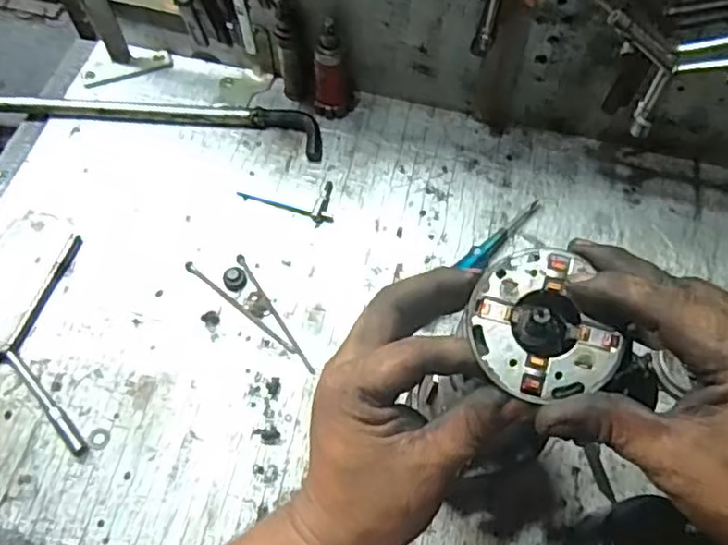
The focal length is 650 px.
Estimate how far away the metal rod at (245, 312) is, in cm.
65.0
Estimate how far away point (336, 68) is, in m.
0.703
